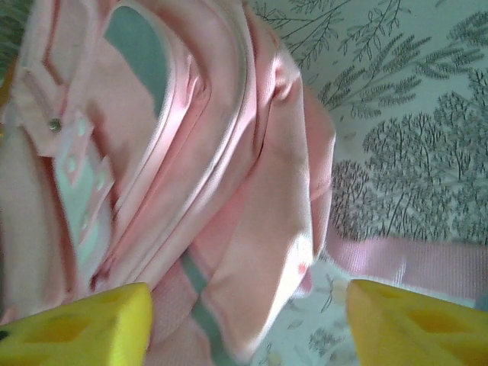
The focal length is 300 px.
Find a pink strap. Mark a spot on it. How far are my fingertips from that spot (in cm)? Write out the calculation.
Where the fingertips would meet: pixel (250, 296), depth: about 9.3 cm
Pink strap: pixel (450, 268), depth: about 14.5 cm
Ahead = object depth - fingertip depth = 14.5 - 9.3 = 5.2 cm
Right of the fingertips: about 9.9 cm
Down from the fingertips: about 0.7 cm
Distance = sqrt(ahead^2 + right^2 + down^2) = sqrt(5.2^2 + 9.9^2 + 0.7^2) = 11.2 cm
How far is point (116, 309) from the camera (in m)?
0.072
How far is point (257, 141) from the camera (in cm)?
13.4
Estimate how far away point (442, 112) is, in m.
0.149
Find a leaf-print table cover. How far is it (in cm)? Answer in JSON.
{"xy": [397, 68], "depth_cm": 16.1}
